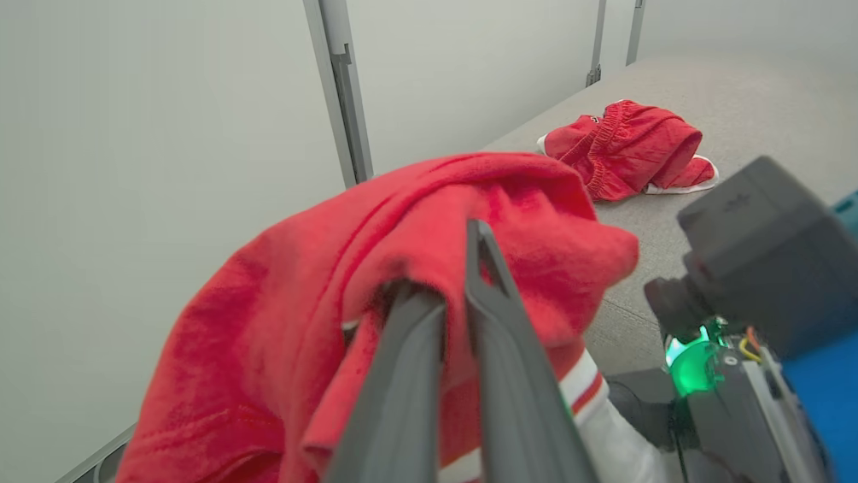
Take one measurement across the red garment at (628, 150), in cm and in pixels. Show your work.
Actual size: about 11.4 cm
Endpoints: (620, 101), (636, 194)
Size in pixels = sqrt((636 - 620)^2 + (194 - 101)^2) = 94 px
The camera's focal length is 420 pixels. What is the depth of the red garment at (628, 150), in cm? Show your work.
Distance from the camera = focal length * actual size / size in pixels = 420 * 11.4 / 94 = 50.9 cm
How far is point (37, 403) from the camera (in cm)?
48.1
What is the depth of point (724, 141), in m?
0.61
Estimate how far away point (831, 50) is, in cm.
108.8
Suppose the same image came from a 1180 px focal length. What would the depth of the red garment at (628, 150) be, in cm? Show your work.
Distance from the camera = focal length * actual size / size in pixels = 1180 * 11.4 / 94 = 143.1 cm
